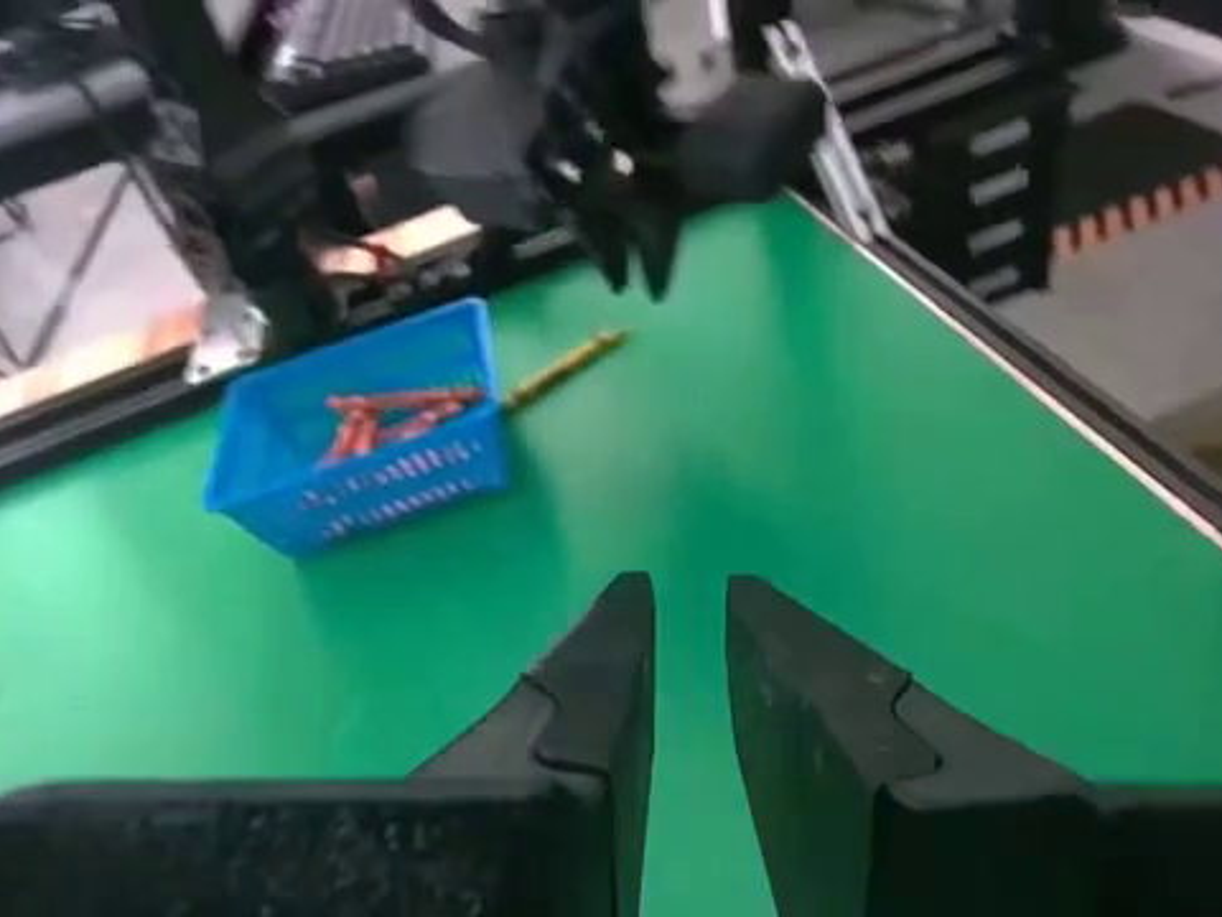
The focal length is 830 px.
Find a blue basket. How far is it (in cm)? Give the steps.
Location: (299, 500)
Endpoints: (206, 487), (496, 389)
Apparent span = sqrt((496 - 206)^2 + (487 - 389)^2) = 306 px
Real span ≈ 16.1 cm
Depth = focal length * real span / apparent span = 830 * 16.1 / 306 = 43.7 cm
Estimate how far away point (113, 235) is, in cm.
337.1
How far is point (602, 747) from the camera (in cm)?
6.2
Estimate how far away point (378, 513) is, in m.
0.425
